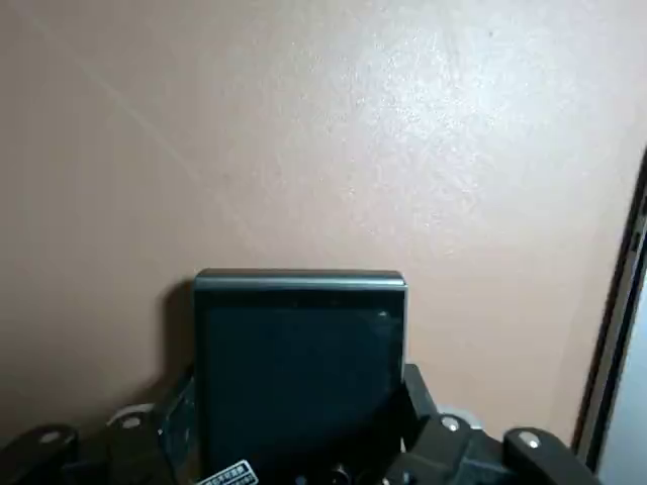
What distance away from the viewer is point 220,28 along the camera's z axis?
138 mm

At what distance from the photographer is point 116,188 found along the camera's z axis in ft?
0.475

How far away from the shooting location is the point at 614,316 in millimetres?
162

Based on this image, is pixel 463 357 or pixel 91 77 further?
pixel 463 357

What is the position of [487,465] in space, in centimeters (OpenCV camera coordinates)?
(3.9, 5.2, 9.3)

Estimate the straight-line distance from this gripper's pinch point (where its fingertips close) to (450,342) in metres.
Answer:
0.061

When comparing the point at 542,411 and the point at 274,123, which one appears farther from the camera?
the point at 542,411

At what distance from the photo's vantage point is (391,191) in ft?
0.491

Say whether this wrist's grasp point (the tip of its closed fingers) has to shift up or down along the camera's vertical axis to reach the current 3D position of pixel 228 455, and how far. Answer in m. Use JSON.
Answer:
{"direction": "down", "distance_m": 0.021}

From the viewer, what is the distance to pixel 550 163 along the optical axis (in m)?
0.151

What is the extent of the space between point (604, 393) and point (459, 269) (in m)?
0.086

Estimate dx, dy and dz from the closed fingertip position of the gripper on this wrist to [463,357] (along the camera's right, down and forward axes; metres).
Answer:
(0.066, -0.005, 0.006)

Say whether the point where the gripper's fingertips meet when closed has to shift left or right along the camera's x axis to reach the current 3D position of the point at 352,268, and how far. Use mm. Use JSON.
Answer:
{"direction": "right", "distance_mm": 19}

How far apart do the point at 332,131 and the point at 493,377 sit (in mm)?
121

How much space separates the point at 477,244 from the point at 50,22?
6.87 inches

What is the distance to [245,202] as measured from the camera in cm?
14.8

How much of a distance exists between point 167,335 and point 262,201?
0.215 ft

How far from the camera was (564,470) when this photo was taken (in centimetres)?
8.3

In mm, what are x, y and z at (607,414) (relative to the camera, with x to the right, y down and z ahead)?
(121, 72, 167)

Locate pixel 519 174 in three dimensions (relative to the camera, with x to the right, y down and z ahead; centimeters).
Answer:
(7.5, -2.9, 15.1)

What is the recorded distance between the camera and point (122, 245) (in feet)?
0.486

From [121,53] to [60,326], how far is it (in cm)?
10.6

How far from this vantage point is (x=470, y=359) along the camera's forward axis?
0.162 meters

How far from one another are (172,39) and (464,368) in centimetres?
16.9

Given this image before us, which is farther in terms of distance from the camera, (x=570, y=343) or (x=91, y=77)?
(x=570, y=343)
